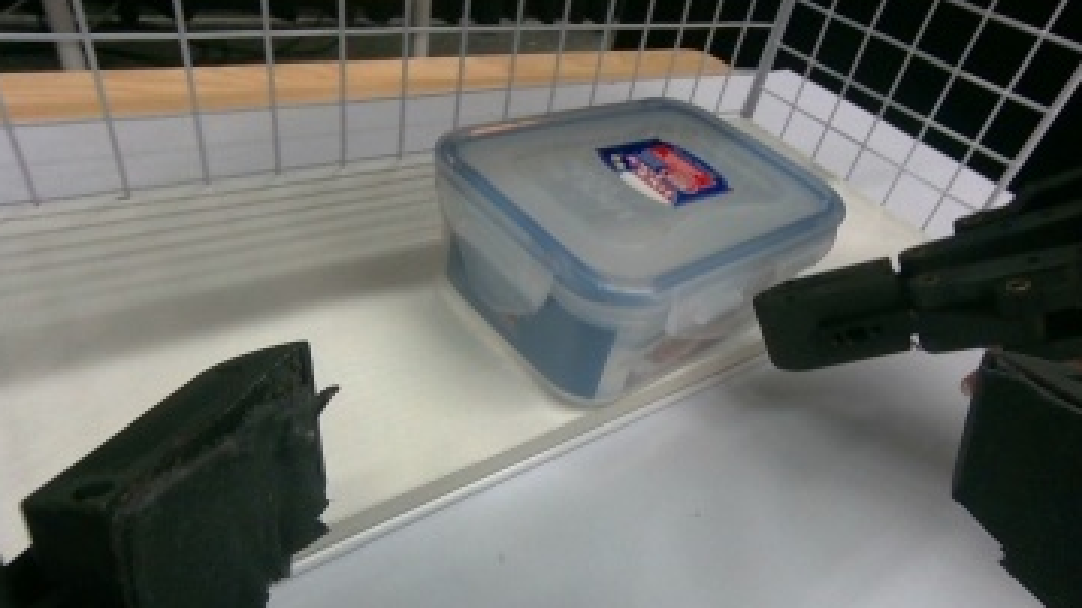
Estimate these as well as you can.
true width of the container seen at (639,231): 13.7 centimetres
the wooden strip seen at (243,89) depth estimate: 33.5 centimetres
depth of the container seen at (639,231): 18.8 centimetres
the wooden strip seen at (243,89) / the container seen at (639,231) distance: 26.0 centimetres
